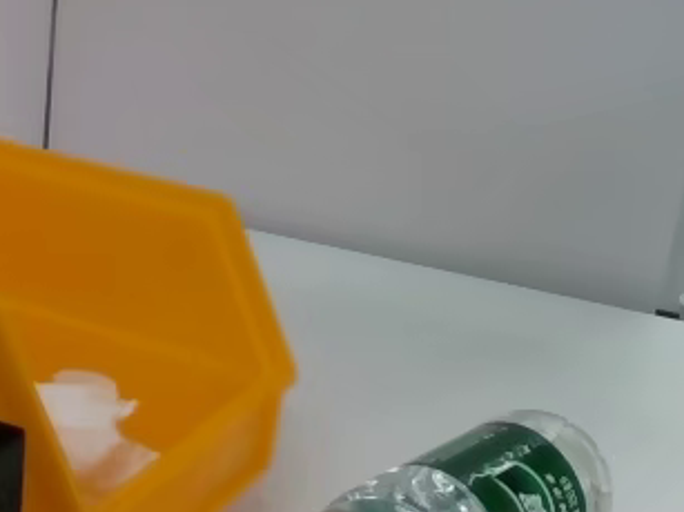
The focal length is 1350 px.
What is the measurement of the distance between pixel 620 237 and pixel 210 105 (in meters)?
0.268

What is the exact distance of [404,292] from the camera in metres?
0.783

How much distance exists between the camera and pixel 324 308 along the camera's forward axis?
74.4 centimetres

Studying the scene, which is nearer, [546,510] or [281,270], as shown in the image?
[546,510]

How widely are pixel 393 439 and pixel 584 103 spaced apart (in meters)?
0.293

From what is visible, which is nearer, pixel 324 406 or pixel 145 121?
pixel 324 406

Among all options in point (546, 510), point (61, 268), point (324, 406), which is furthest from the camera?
point (324, 406)

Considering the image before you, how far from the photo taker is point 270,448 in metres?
0.505

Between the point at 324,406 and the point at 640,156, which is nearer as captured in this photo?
the point at 324,406

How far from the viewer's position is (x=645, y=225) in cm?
81.9

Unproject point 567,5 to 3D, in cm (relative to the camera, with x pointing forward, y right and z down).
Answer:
(79.0, 13.1, -14.7)

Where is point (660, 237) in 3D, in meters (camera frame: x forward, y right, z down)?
(0.817, 0.193, -0.011)

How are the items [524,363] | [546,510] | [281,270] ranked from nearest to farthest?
[546,510] → [524,363] → [281,270]

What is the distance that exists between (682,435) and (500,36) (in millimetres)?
277

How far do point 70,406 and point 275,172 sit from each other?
40.8 centimetres

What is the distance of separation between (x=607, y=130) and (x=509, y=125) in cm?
5.9

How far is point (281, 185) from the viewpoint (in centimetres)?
86.2

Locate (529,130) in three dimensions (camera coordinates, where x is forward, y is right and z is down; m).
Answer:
(0.816, 0.113, -0.076)

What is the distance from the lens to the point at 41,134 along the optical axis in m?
0.883

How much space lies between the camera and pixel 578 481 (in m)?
0.471

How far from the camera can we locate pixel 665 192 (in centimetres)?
80.9

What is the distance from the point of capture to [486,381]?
67.4 centimetres

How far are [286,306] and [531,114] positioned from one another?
0.197 metres
